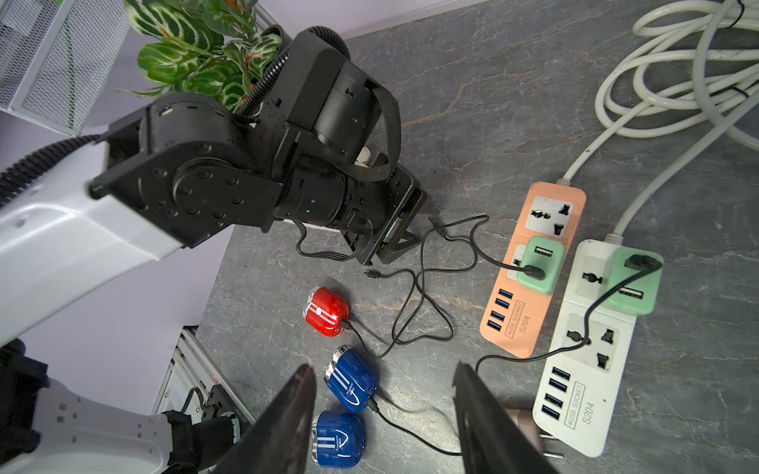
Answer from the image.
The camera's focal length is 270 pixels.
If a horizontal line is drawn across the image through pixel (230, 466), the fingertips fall above it.
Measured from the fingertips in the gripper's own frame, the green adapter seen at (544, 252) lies 14cm to the right, 3cm down and 14cm forward.
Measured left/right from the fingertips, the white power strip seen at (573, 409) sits 15cm to the right.
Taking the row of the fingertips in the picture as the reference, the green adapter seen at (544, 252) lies above it.
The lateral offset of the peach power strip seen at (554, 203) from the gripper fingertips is 17cm to the right.
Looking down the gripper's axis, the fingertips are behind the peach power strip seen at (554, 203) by 18cm.
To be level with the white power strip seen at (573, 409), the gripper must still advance 7cm.
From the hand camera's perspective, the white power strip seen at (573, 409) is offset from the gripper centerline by 13cm down.
